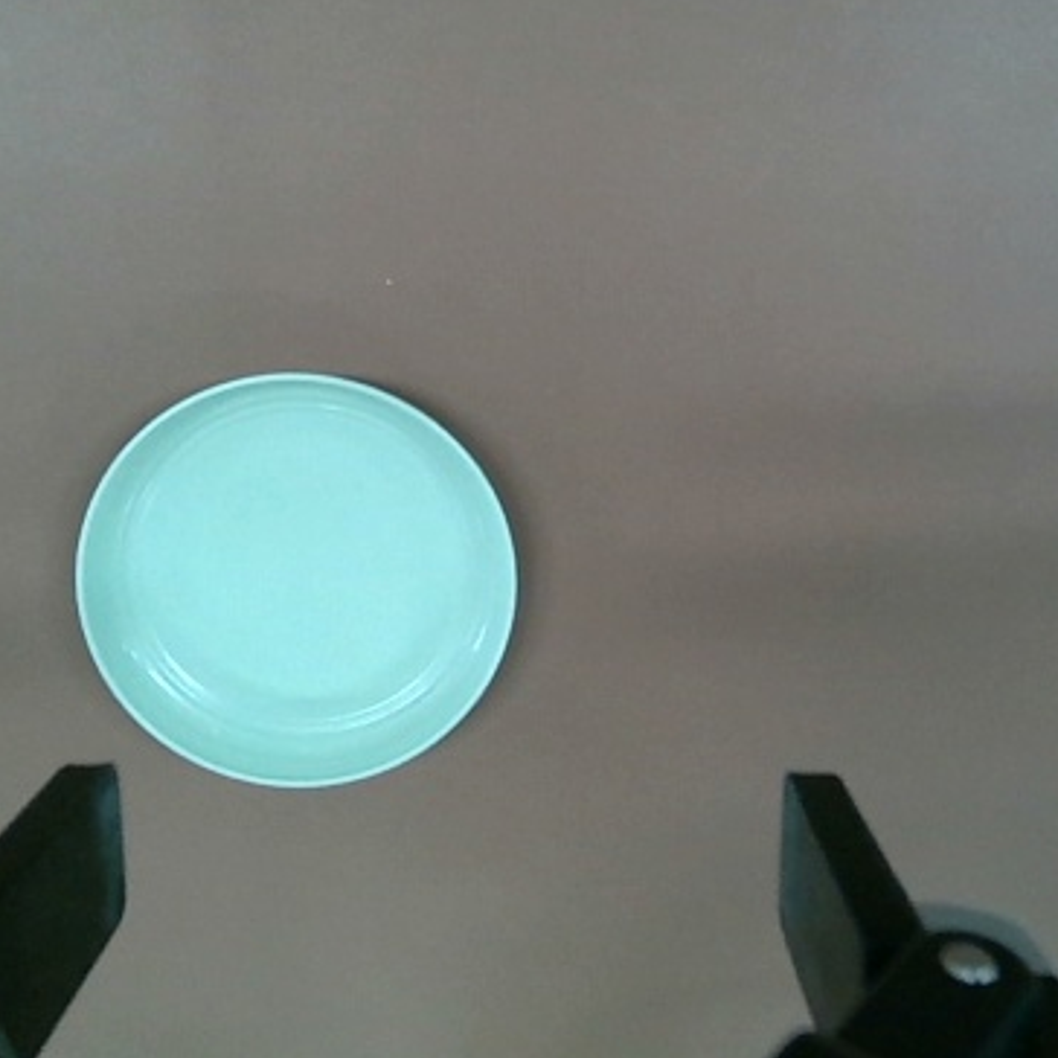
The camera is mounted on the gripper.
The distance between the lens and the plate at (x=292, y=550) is 53 cm.
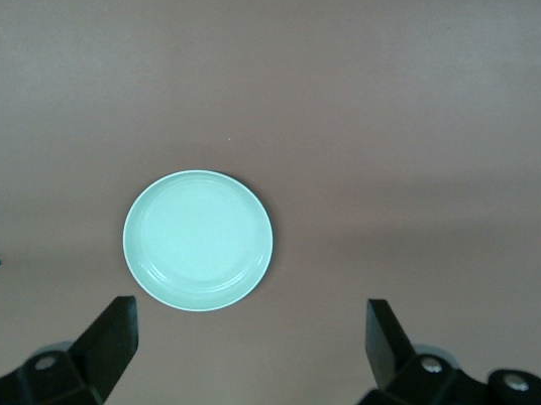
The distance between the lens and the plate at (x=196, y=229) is 54 cm.
